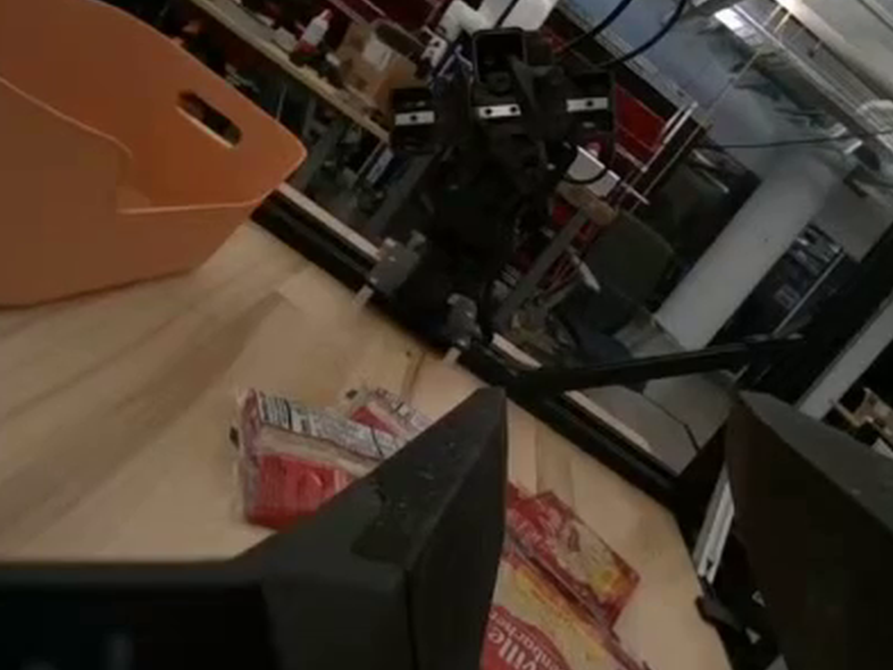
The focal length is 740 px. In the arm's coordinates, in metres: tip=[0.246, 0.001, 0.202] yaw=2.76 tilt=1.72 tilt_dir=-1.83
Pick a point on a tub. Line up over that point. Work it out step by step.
Tub: pixel (10, 130)
Spot straight below the gripper: below the image
Offset right in the image ≈ -0.246 m
Offset up in the image ≈ 0.239 m
Image right, in the arm's axes = (cos(yaw), sin(yaw)) = (cos(2.76), sin(2.76)) = (-0.928, 0.372)
Image up, in the arm's axes = (-sin(yaw), cos(yaw)) = (-0.372, -0.928)
Move = offset right * image right + offset up * image up = -0.246 * (-0.928, 0.372) + 0.239 * (-0.372, -0.928) = (0.139, -0.313) m
Target = tip + move = (0.246, 0.001) + (0.139, -0.313) = (0.385, -0.312) m
Distance to move = sqrt(0.139^2 + (-0.313)^2) = 0.342 m
Lined up already (within 0.02 m)? 0.342 >= 0.02, so no
